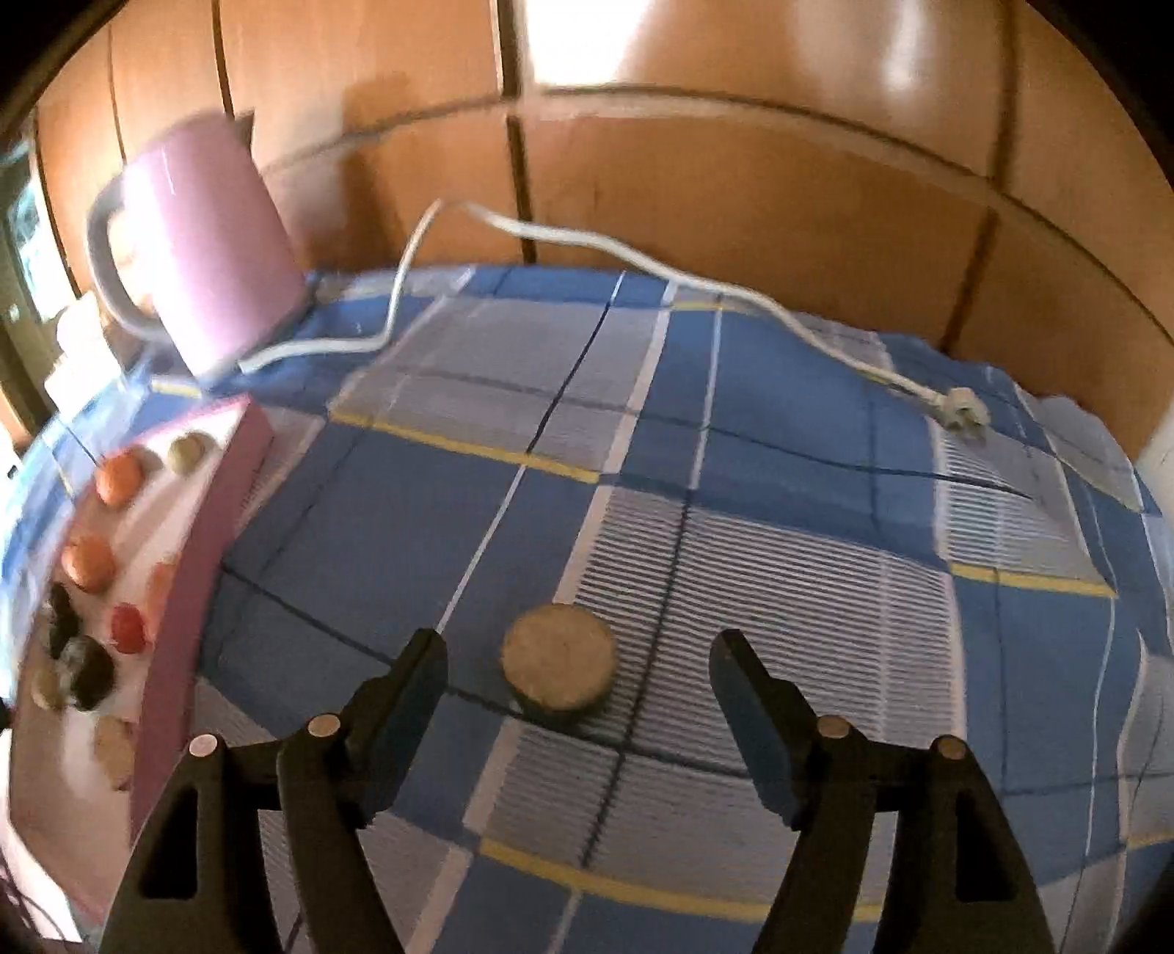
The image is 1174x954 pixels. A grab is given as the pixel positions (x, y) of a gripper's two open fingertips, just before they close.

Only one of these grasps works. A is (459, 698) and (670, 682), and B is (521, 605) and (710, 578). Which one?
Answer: A

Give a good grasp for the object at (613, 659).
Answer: [[478, 686], [645, 655]]

